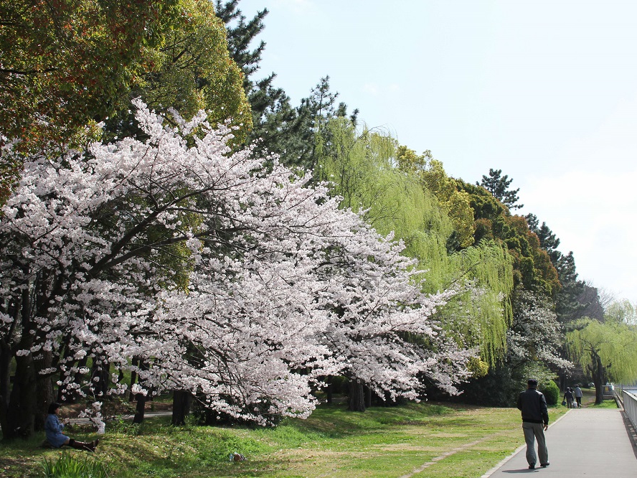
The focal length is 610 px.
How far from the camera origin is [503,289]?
28286 millimetres

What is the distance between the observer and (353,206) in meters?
22.4

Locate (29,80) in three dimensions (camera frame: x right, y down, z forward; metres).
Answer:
(-3.63, -2.00, 7.71)

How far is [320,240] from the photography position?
13.1 m

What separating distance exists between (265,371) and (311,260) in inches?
206

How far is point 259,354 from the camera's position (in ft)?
41.1

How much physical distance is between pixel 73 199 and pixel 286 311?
194 inches

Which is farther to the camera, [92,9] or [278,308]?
[278,308]

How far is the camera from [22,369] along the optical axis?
11.5 metres

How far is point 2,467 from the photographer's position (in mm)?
9122

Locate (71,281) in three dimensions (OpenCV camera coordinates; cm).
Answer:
(-460, 79, 1140)

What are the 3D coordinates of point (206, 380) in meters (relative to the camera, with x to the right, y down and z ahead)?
(-2.30, 2.93, 12.58)

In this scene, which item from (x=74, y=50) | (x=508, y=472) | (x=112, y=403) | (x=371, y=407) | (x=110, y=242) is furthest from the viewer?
(x=371, y=407)

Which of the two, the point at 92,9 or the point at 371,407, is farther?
the point at 371,407

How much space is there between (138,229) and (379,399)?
22.9 metres

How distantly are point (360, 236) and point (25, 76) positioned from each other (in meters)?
9.33

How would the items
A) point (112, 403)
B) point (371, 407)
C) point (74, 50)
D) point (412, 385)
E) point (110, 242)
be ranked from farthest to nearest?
point (371, 407)
point (412, 385)
point (112, 403)
point (110, 242)
point (74, 50)

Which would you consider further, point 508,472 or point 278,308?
point 278,308

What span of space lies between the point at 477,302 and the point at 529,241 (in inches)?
1064

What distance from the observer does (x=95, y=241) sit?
10.8 metres

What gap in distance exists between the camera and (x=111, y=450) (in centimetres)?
1139

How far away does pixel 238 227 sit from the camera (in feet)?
36.9

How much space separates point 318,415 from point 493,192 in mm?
46743
